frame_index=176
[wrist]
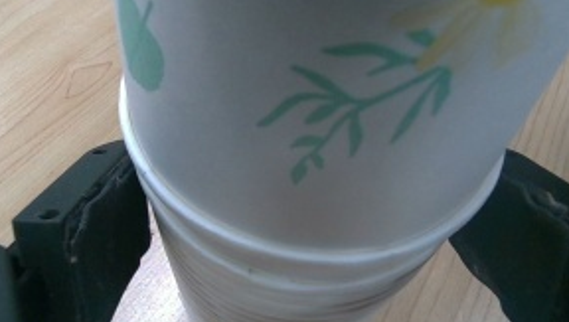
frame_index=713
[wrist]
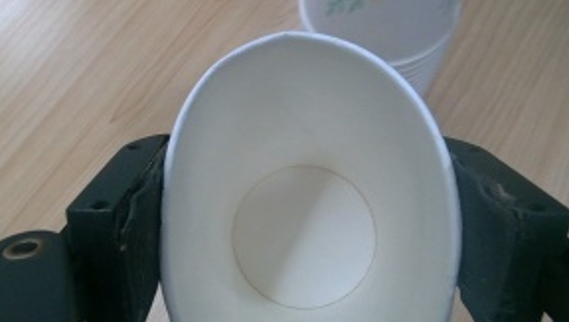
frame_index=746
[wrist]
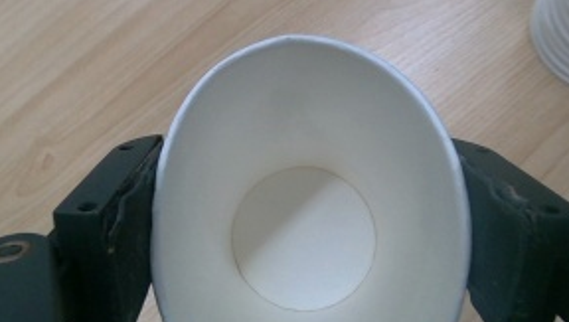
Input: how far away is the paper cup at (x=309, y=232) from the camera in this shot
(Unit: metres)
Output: 0.134 m
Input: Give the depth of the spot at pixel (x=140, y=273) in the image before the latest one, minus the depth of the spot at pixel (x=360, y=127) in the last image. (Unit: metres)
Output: -0.034 m
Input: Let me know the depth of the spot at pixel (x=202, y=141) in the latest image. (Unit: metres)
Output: 0.103 m
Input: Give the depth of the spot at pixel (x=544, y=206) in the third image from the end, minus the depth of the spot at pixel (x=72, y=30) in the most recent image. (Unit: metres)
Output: -0.178 m
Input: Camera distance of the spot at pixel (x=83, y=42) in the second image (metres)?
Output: 0.328 m
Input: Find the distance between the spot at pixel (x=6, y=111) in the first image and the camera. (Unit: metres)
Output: 0.207 m
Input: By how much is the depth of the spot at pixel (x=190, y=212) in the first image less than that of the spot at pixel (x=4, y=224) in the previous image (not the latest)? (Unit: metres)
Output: 0.213 m
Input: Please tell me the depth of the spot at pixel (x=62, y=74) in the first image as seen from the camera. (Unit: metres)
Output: 0.224 m
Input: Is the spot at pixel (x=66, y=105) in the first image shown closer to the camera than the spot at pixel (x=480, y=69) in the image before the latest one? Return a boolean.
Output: true
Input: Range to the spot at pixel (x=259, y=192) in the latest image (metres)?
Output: 0.138 m
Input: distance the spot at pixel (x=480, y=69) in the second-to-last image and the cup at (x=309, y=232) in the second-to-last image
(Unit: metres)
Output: 0.224 m
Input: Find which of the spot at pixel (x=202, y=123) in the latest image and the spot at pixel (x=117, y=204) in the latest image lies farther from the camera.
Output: the spot at pixel (x=202, y=123) in the latest image
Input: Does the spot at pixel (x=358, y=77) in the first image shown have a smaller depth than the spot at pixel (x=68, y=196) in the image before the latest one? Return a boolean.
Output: true
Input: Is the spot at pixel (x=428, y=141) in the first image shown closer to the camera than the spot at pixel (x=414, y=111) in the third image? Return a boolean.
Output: true
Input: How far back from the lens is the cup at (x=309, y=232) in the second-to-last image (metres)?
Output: 0.127 m
